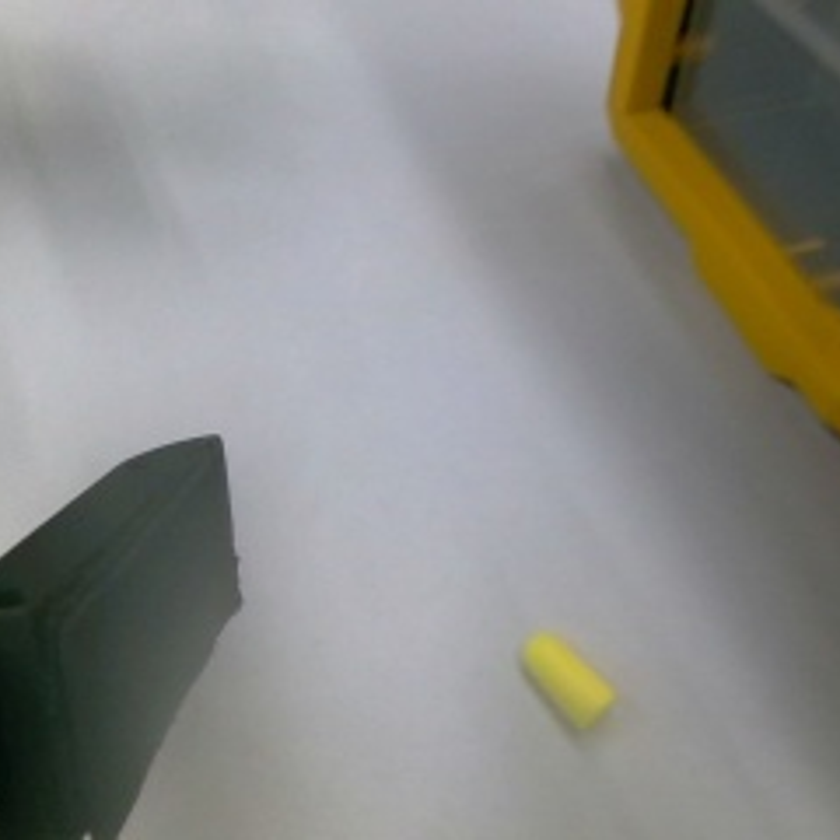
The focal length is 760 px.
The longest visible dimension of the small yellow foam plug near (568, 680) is twenty-six millimetres.
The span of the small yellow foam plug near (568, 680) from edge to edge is fourteen millimetres.
